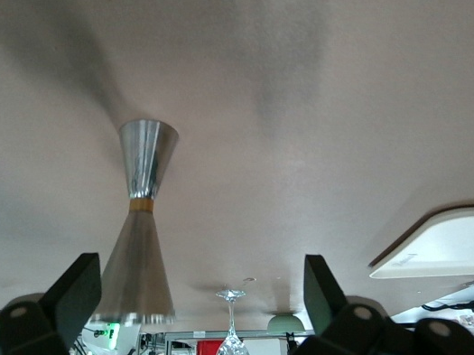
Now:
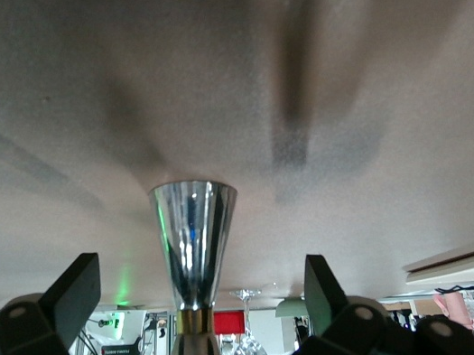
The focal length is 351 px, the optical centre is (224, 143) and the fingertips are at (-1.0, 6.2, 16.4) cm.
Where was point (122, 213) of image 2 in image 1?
[102, 155]
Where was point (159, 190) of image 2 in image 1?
[124, 129]
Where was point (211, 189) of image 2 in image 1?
[158, 133]
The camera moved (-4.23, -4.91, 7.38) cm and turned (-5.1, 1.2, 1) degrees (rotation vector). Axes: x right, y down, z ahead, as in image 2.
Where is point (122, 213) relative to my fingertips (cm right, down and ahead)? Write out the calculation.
Match in image 1: (102, 155)
Lens distortion: small
Without the rotation = (102, 155) rotated by (5.1, -1.2, -1) degrees = (94, 126)
Disparity in y = 126 − 213 = -87 px
Pixels from centre = 126 − 143 = -17 px
Depth = (focal length × move down − pixels from centre × move ahead) ÷ disparity = (351 × (-4.91) − (-17) × 7.38) ÷ (-87) = (-1723.41 − (-125.46)) ÷ (-87) = -1597.95 ÷ (-87) = 18.4 cm
Right of the camera = (x − centre x) × depth ÷ focal length = (122 − 224) × 18.4 ÷ 351 = -5.3 cm
Down from the camera = (y − centre y) × depth ÷ focal length = (213 − 143) × 18.4 ÷ 351 = 3.7 cm
From the fingertips = (right, down, depth) − fingertips = (-5.3, 3.7, 18.4) − (-1.0, 6.2, 16.4) = (-4.3, -2.5, 2.0) cm
Between the fingers? no
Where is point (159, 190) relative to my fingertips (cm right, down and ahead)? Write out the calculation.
Match in image 1: (124, 129)
Lens distortion: small
Without the rotation = (124, 129) rotated by (5.1, -1.2, -1) degrees = (115, 99)
Disparity in y = 99 − 190 = -91 px
Pixels from centre = 99 − 143 = -44 px
Depth = (focal length × move down − pixels from centre × move ahead) ÷ disparity = (351 × (-4.91) − (-44) × 7.38) ÷ (-91) = (-1723.41 − (-324.72)) ÷ (-91) = -1398.69 ÷ (-91) = 15.4 cm
Right of the camera = (x − centre x) × depth ÷ focal length = (159 − 224) × 15.4 ÷ 351 = -2.9 cm
Down from the camera = (y − centre y) × depth ÷ focal length = (190 − 143) × 15.4 ÷ 351 = 2.1 cm
From the fingertips = (right, down, depth) − fingertips = (-2.9, 2.1, 15.4) − (-1.0, 6.2, 16.4) = (-1.9, -4.1, -1.0) cm
Between the fingers? no
